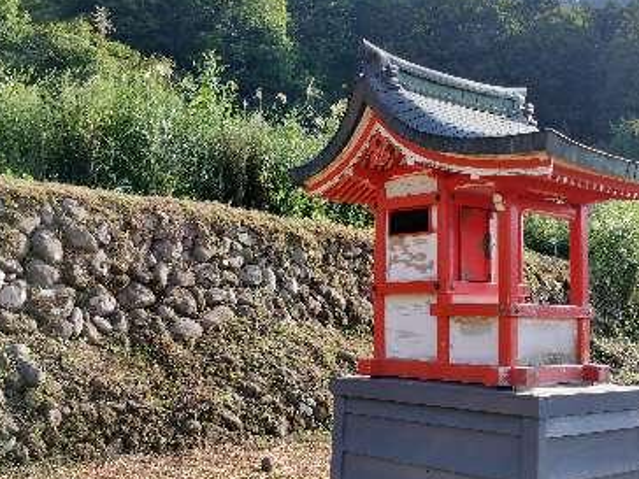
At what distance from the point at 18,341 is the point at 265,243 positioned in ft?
12.0

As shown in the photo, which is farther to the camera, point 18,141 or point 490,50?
point 490,50

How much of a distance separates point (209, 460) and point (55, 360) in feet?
6.27

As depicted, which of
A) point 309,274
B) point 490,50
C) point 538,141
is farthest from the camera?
point 490,50

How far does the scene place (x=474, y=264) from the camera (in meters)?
4.61

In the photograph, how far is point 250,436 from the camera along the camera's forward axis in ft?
29.2

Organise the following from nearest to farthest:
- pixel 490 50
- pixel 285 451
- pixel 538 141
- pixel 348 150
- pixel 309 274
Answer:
pixel 538 141 → pixel 348 150 → pixel 285 451 → pixel 309 274 → pixel 490 50

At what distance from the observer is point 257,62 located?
3356 cm

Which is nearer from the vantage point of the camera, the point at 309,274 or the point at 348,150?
the point at 348,150

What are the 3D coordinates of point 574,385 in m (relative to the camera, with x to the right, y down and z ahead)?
(1.48, 0.84, 4.52)

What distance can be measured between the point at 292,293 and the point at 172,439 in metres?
2.96

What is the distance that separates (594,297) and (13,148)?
10552 millimetres

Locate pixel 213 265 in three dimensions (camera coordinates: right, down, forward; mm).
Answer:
(-1356, 334, 9948)

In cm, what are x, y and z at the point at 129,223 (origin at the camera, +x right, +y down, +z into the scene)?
(-231, -19, 944)

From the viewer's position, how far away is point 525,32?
41.7 m

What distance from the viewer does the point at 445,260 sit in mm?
4381

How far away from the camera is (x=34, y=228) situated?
870cm

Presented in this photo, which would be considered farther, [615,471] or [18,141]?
[18,141]

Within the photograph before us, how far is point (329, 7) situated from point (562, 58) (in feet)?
42.1

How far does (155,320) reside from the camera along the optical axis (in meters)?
9.18

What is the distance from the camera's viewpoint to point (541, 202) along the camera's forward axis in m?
4.55

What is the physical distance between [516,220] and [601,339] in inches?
409

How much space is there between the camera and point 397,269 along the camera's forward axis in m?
4.72
